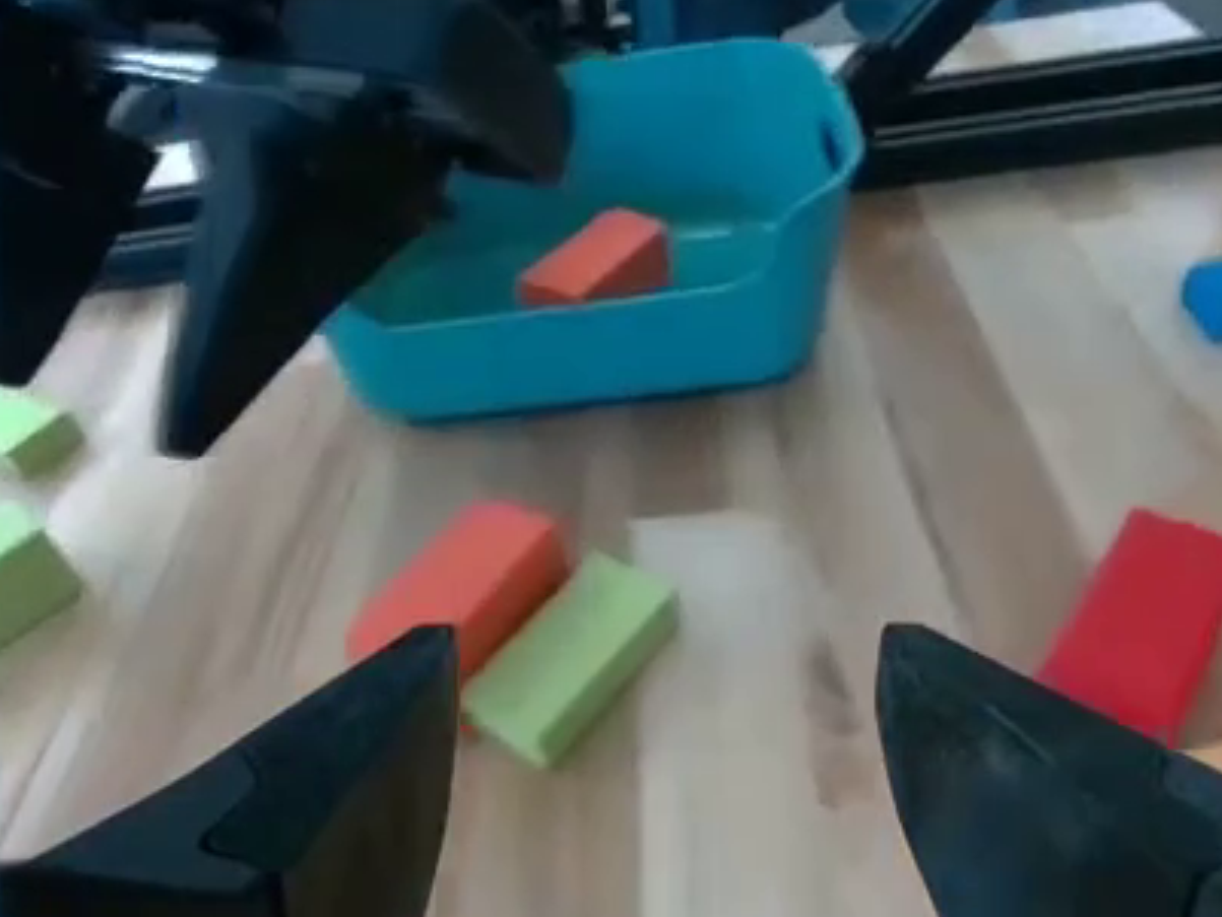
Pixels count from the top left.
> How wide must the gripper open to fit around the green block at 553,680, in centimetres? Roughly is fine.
It measures about 3 cm.
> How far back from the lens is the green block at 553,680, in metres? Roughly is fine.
0.26 m, roughly.
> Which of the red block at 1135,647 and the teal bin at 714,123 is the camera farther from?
It would be the teal bin.
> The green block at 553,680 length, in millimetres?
I'd say 63 mm.
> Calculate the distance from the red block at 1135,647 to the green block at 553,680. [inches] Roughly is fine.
~6 in
